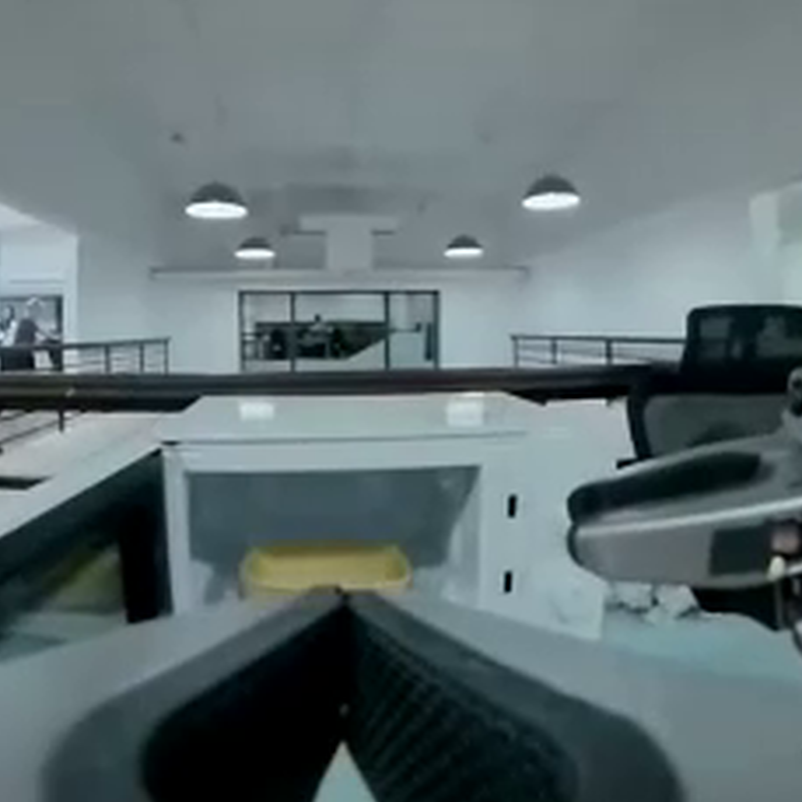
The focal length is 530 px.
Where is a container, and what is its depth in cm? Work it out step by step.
Location: (327, 572)
Edge pixels: (243, 570), (411, 570)
Apparent span = 411 − 243 = 168 px
Actual span ≈ 18.5 cm
Distance = focal length × actual span ÷ apparent span = 530 × 18.5 ÷ 168 = 58.4 cm
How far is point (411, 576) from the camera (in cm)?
56.7
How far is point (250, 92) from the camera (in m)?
4.37
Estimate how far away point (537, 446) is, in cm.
46.7
